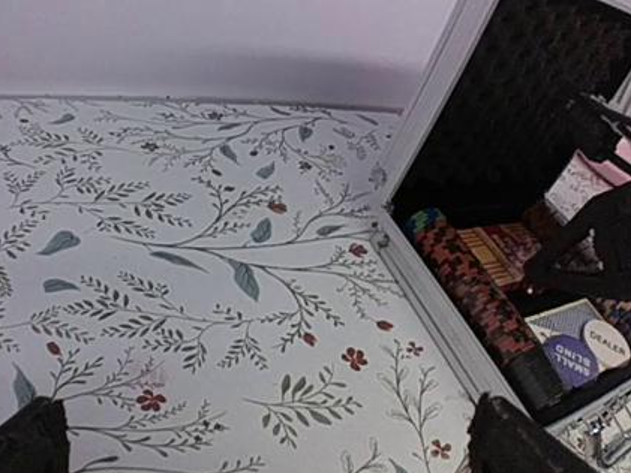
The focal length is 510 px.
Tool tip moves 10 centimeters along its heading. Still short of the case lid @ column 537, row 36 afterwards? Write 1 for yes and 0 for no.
1
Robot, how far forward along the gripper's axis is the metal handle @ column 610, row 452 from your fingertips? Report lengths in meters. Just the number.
0.086
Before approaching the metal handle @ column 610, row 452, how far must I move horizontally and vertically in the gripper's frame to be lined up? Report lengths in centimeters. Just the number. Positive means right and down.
22.7, 19.0
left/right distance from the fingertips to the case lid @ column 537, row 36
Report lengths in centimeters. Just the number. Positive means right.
18.7
